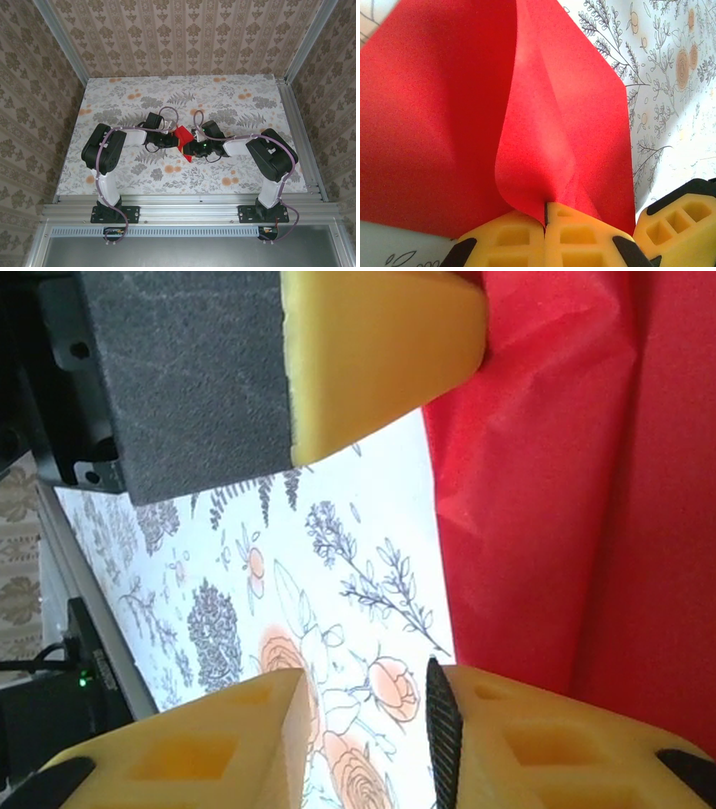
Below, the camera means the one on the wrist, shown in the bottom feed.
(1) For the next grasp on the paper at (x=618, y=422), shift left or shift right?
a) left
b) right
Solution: b) right
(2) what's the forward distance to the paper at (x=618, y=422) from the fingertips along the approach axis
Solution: 1.0 cm
